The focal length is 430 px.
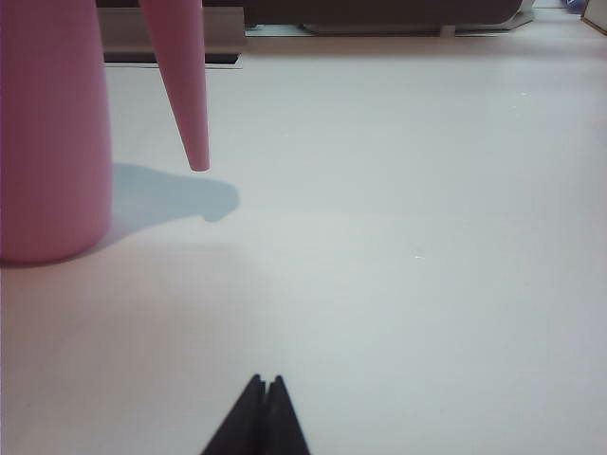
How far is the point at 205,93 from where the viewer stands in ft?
0.890

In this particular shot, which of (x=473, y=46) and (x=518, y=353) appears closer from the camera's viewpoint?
(x=518, y=353)

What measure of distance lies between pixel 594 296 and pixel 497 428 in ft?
0.398

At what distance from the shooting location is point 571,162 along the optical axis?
1.300ft

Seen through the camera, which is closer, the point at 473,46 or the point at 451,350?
the point at 451,350

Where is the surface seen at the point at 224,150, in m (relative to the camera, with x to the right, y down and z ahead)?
(-0.083, -0.075, 0.425)

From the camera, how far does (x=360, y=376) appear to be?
229 mm

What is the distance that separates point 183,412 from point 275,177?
220 millimetres

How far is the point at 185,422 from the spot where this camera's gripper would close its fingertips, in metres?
0.139

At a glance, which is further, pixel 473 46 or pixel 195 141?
pixel 473 46

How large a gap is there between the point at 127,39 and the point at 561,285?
2.272 feet

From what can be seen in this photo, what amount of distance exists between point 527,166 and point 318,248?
22.1 centimetres

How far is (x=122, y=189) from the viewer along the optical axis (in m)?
0.372

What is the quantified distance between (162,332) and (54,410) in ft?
0.208

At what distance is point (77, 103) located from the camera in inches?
9.78

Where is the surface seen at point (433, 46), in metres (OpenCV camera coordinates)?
(0.193, -0.278, 0.671)

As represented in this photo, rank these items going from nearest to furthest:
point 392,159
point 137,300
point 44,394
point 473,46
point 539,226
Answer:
point 44,394
point 137,300
point 539,226
point 392,159
point 473,46

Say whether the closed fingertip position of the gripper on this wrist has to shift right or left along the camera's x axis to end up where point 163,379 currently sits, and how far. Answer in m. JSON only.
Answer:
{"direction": "left", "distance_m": 0.068}

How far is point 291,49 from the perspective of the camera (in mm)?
673

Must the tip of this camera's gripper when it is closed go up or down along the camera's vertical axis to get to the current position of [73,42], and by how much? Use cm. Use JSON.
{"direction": "up", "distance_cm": 13.5}

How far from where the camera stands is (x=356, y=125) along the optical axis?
463 mm

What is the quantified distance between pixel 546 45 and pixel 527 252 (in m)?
0.522

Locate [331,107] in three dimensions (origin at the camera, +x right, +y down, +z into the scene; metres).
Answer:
(0.026, -0.137, 0.499)

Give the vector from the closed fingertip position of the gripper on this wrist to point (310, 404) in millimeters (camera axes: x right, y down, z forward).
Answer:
(10, 52, 122)

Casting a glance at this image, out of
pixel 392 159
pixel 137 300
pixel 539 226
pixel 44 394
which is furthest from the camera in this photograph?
pixel 392 159

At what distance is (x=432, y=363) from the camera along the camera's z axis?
0.770 ft

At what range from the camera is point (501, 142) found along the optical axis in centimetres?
42.7
